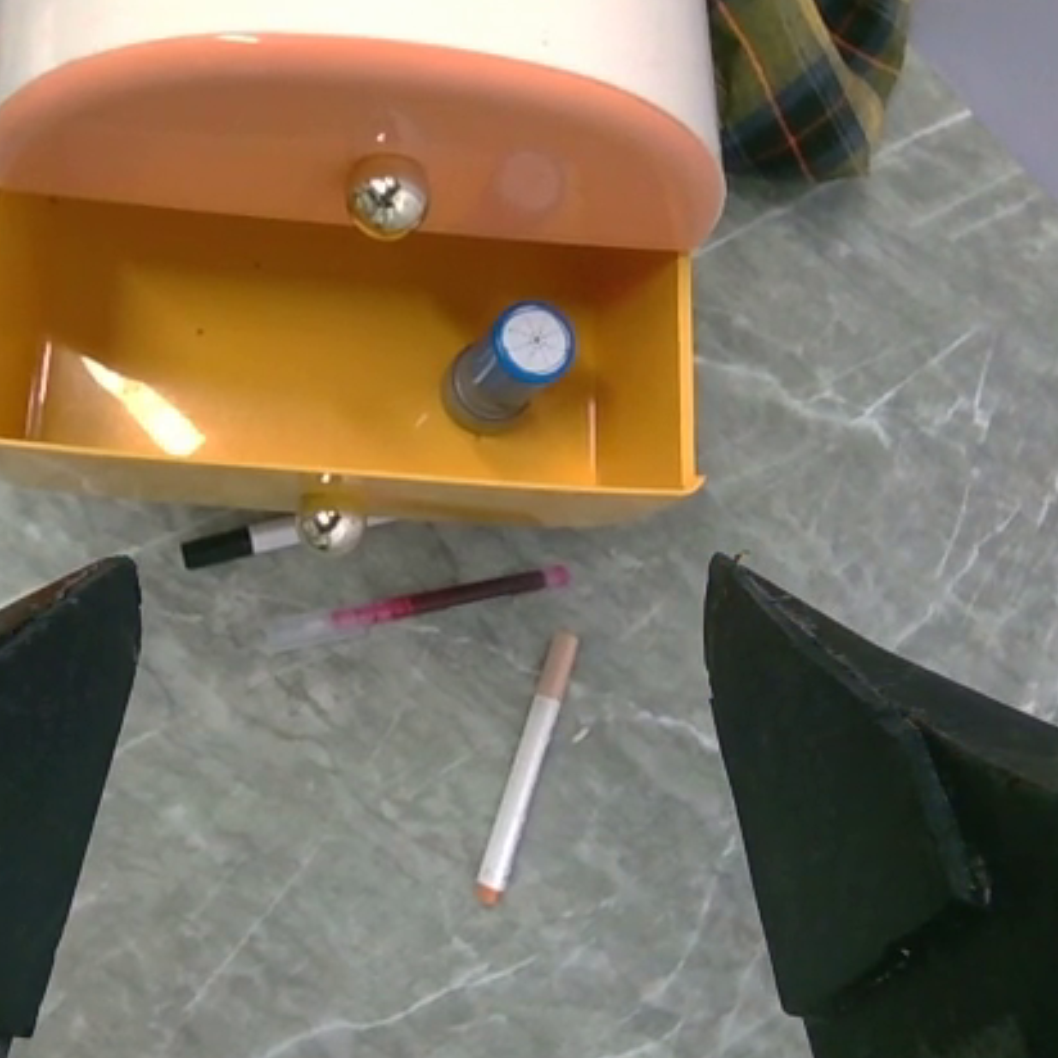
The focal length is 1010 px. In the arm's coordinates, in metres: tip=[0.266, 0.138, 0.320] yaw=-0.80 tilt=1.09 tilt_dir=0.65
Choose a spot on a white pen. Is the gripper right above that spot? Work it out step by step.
White pen: pixel (561, 658)
Where the gripper would land: (294, 639)
Gap right in the picture ≈ 0.123 m
Gap up in the picture ≈ -0.007 m
Picture right, in the arm's axes = (cos(yaw), sin(yaw)) = (cos(-0.80), sin(-0.80)) = (0.697, -0.717)
Picture up, in the arm's axes = (-sin(yaw), cos(yaw)) = (0.717, 0.697)
Move = gap right × picture right + gap up × picture up = 0.123 × (0.697, -0.717) + (-0.007) × (0.717, 0.697) = (0.081, -0.093) m
New position = tip + move = (0.266, 0.138) + (0.081, -0.093) = (0.347, 0.045) m
Length of the move = √(0.081² + (-0.093)²) = 0.123 m
Lined up (within 0.02 m)? 0.123 ≥ 0.02, so no
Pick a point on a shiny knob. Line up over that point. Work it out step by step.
Shiny knob: pixel (389, 196)
Where the gripper would land: (294, 639)
Gap right in the picture ≈ 0.008 m
Gap up in the picture ≈ 0.109 m
Picture right, in the arm's axes = (cos(yaw), sin(yaw)) = (cos(-0.80), sin(-0.80)) = (0.697, -0.717)
Picture up, in the arm's axes = (-sin(yaw), cos(yaw)) = (0.717, 0.697)
Move = gap right × picture right + gap up × picture up = 0.008 × (0.697, -0.717) + 0.109 × (0.717, 0.697) = (0.084, 0.070) m
New position = tip + move = (0.266, 0.138) + (0.084, 0.070) = (0.350, 0.208) m
Length of the move = √(0.084² + 0.070²) = 0.109 m
Lined up before the move (within 0.02 m)? 0.109 ≥ 0.02, so no
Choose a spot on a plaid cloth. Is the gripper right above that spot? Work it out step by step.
Plaid cloth: pixel (810, 124)
Where the gripper would land: (294, 639)
Gap right in the picture ≈ 0.233 m
Gap up in the picture ≈ 0.245 m
Picture right, in the arm's axes = (cos(yaw), sin(yaw)) = (cos(-0.80), sin(-0.80)) = (0.697, -0.717)
Picture up, in the arm's axes = (-sin(yaw), cos(yaw)) = (0.717, 0.697)
Move = gap right × picture right + gap up × picture up = 0.233 × (0.697, -0.717) + 0.245 × (0.717, 0.697) = (0.338, 0.004) m
New position = tip + move = (0.266, 0.138) + (0.338, 0.004) = (0.604, 0.142) m
Length of the move = √(0.338² + 0.004²) = 0.338 m
Lined up (within 0.02 m)? 0.338 ≥ 0.02, so no
